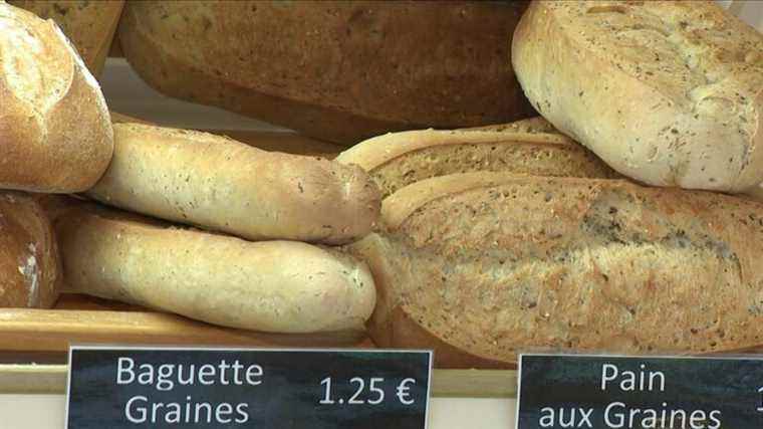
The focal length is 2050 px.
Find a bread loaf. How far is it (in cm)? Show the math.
Location: (212, 274)
Opposite edges: (61, 244), (371, 304)
Span in pixels = √((371 - 61)² + (304 - 244)²) = 316 px
True span ≈ 20.0 cm
Distance from the camera = focal length × true span / span in pixels = 2050 × 20.0 / 316 = 129.7 cm
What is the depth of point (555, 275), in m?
1.361
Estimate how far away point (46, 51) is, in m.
1.335
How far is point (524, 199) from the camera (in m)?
1.381
